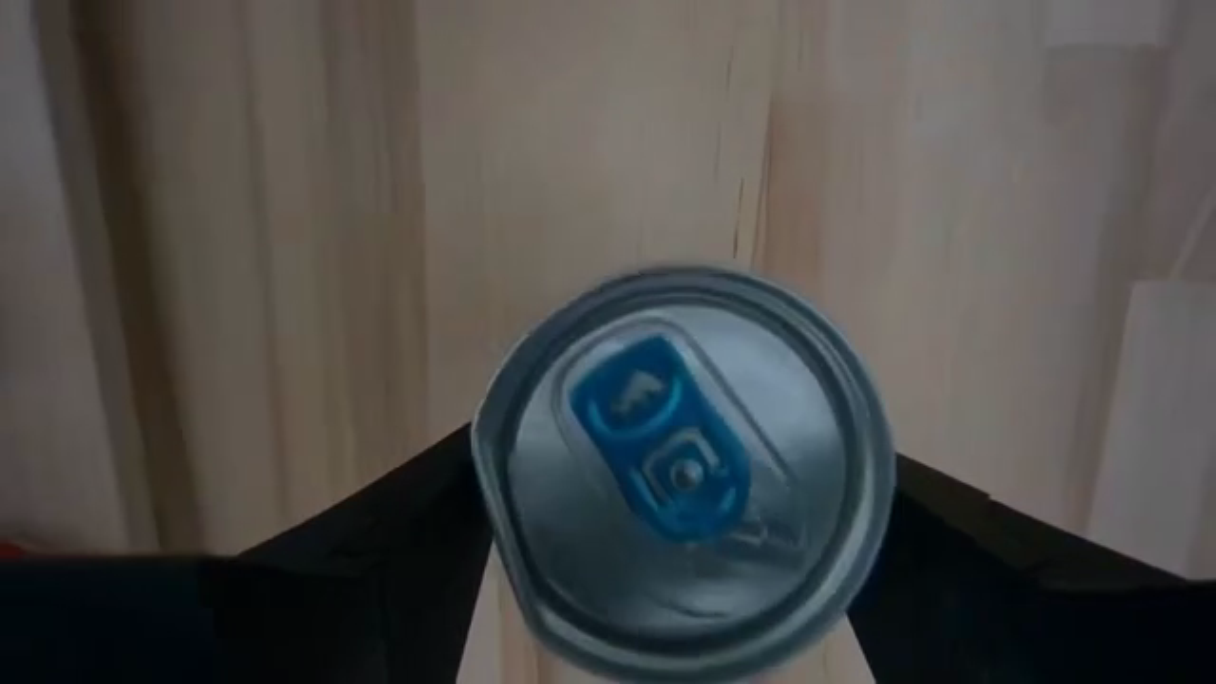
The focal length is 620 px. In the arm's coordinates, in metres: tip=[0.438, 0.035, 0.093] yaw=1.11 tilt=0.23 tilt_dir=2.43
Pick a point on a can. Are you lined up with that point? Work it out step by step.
Can: pixel (686, 456)
Spot straight below the gripper: (668, 454)
Offset right in the image ~ -0.002 m
Offset up in the image ~ 0.009 m
Image right, in the arm's axes = (cos(yaw), sin(yaw)) = (cos(1.11), sin(1.11)) = (0.445, 0.896)
Image up, in the arm's axes = (-sin(yaw), cos(yaw)) = (-0.896, 0.445)
Move = offset right * image right + offset up * image up = -0.002 * (0.445, 0.896) + 0.009 * (-0.896, 0.445) = (-0.009, 0.002) m
New position = tip + move = (0.438, 0.035) + (-0.009, 0.002) = (0.429, 0.037) m
Length of the move = sqrt((-0.009)**2 + 0.002**2) = 0.009 m
Lined up (within 0.02 m)? 0.009 < 0.02, so yes
